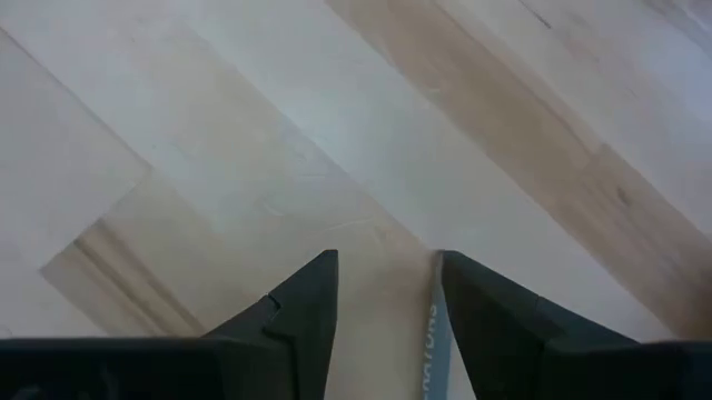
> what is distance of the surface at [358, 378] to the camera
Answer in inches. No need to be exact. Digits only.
5
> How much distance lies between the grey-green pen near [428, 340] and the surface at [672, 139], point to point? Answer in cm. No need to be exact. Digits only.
14
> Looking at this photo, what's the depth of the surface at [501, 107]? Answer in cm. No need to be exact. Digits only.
14
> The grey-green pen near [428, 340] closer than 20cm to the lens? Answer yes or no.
Yes
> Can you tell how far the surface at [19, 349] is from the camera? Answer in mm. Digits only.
35
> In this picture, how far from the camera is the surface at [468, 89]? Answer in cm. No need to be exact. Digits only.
14
